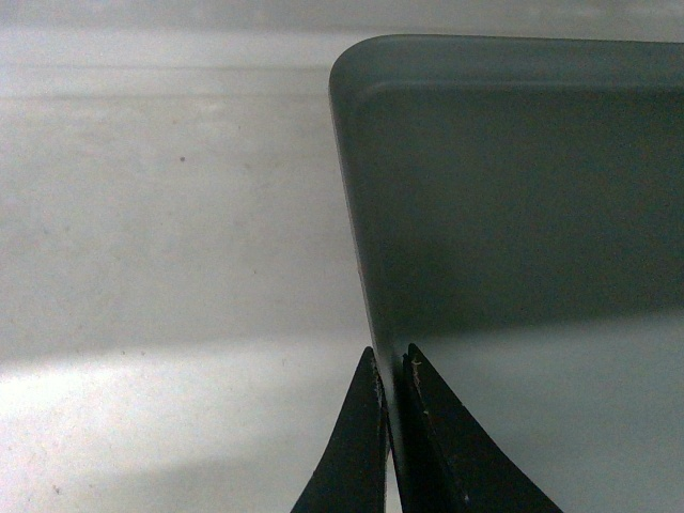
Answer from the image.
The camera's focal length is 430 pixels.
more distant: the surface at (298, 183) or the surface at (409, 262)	The surface at (298, 183).
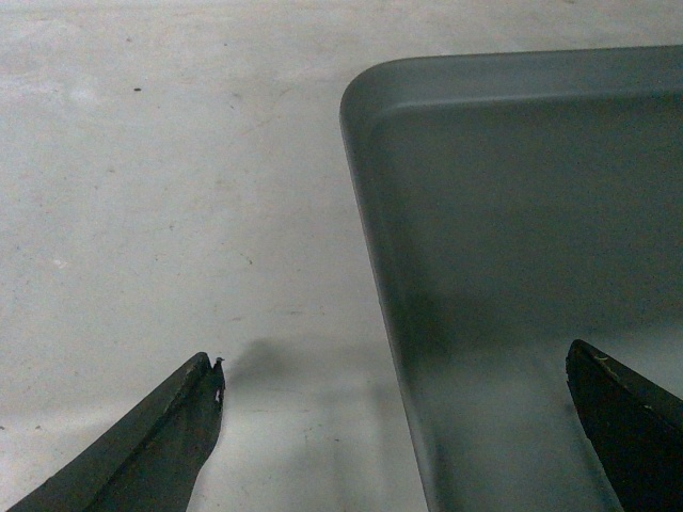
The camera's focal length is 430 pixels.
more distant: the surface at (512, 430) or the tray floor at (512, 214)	The tray floor at (512, 214).
